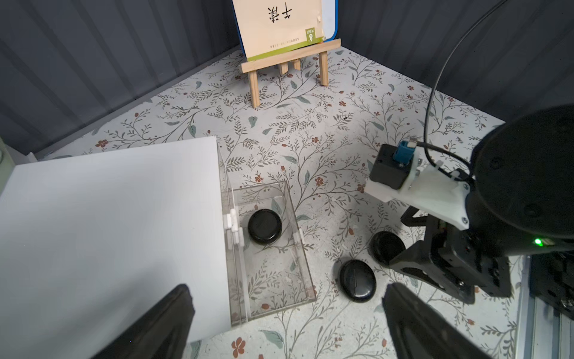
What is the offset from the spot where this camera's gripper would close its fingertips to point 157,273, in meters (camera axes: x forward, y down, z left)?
(0.040, 0.009, 0.087)

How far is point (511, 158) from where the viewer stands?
0.340 feet

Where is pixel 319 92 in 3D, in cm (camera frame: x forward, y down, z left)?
(47.0, -18.8, -7.6)

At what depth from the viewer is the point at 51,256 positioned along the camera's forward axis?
13.6cm

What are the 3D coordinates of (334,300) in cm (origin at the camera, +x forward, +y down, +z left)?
(26.2, 14.8, -6.2)

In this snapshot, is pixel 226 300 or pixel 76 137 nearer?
pixel 226 300

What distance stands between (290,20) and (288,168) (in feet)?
0.820

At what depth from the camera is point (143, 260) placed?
0.455 ft

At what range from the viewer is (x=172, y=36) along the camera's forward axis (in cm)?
44.2

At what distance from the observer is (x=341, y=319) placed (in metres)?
0.252

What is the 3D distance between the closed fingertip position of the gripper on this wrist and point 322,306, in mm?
197

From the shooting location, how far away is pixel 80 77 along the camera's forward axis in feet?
1.186

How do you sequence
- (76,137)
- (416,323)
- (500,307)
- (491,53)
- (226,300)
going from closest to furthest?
1. (416,323)
2. (226,300)
3. (500,307)
4. (76,137)
5. (491,53)

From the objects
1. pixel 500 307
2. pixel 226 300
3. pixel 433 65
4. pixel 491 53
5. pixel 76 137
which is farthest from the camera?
pixel 433 65

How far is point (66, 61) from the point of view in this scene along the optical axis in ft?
1.104

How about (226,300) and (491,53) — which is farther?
(491,53)

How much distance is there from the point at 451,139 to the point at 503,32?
233 mm

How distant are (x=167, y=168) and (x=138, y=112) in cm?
32.4

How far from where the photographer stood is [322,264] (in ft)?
0.932

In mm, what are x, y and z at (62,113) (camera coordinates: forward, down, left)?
(367, -112, 409)

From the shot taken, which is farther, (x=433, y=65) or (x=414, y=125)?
(x=433, y=65)

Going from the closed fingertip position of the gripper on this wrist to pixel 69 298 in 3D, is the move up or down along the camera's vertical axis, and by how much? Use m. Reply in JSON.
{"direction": "down", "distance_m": 0.019}

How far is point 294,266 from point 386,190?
15.8 centimetres

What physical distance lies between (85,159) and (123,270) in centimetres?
10.6

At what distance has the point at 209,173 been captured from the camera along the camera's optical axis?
176 mm

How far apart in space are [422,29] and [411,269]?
0.548 m

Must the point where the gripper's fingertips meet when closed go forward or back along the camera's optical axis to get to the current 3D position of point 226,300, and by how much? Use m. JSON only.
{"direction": "forward", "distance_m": 0.035}
